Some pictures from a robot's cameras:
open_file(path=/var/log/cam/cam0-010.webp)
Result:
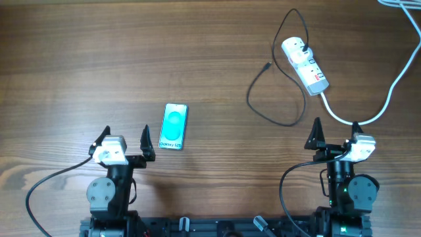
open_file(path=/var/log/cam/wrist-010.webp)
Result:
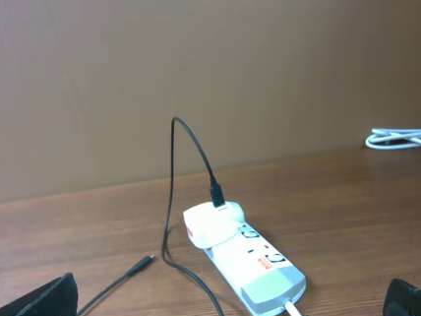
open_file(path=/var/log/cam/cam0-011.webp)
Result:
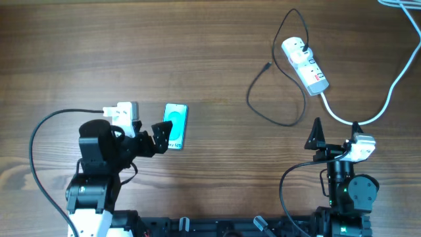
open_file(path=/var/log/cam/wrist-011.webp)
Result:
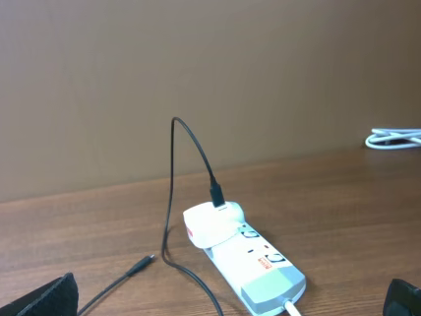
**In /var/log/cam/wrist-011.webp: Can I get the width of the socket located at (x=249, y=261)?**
6.5 centimetres.

